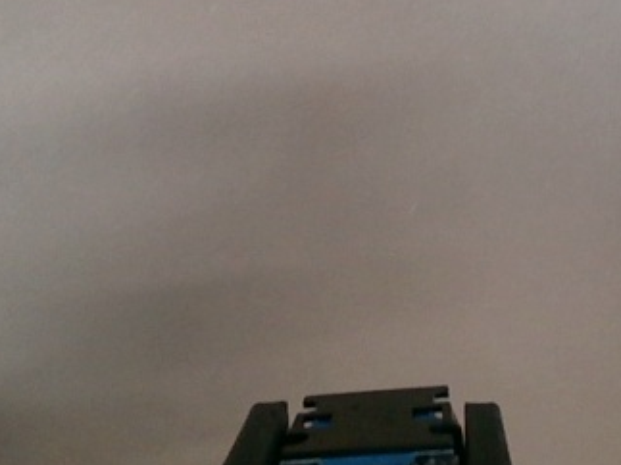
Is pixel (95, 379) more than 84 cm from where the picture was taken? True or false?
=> false
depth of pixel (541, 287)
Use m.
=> 0.353 m
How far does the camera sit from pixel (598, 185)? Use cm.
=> 33.5 cm
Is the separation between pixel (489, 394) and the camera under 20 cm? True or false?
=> false
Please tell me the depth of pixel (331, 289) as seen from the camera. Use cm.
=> 36.9 cm
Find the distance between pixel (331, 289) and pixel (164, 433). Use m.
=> 0.117 m
